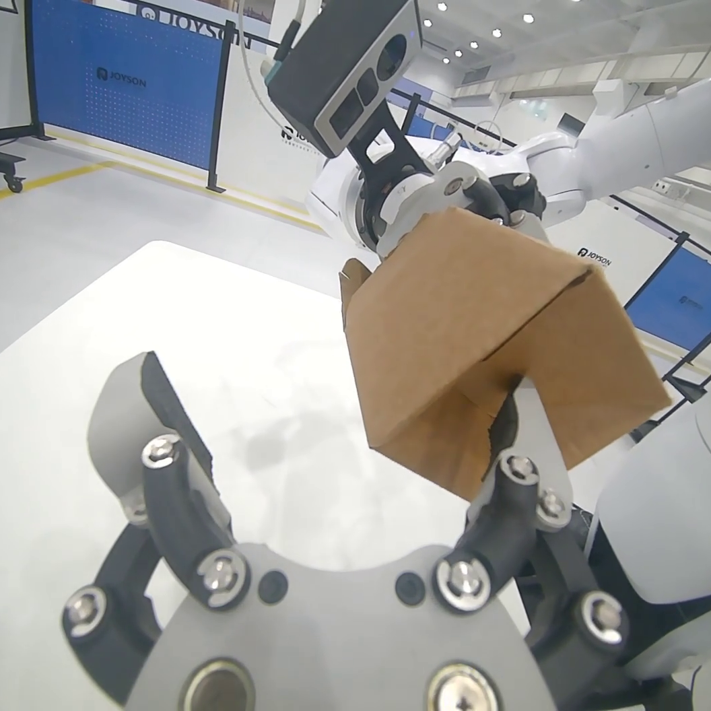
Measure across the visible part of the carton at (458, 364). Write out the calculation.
Physical span ≈ 7.9 cm
Edges: (362, 418), (606, 281)
Apparent span = √((606 − 362)² + (418 − 281)²) = 280 px
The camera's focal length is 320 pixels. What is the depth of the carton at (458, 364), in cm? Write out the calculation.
Depth = focal length × physical span / apparent span = 320 × 7.9 / 280 = 9.0 cm
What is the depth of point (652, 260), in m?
2.902
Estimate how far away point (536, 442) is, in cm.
9.2
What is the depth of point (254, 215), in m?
2.672
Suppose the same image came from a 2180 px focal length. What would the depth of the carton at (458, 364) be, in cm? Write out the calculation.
Depth = focal length × physical span / apparent span = 2180 × 7.9 / 280 = 61.5 cm
